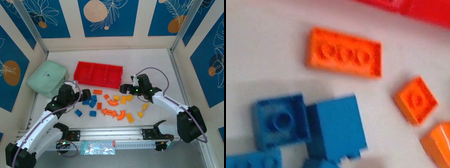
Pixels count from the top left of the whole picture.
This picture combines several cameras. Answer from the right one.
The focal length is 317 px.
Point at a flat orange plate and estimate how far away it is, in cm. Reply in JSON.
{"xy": [343, 53], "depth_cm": 25.8}
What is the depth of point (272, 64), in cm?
23.6
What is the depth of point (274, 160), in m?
0.198
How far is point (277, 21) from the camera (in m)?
0.248
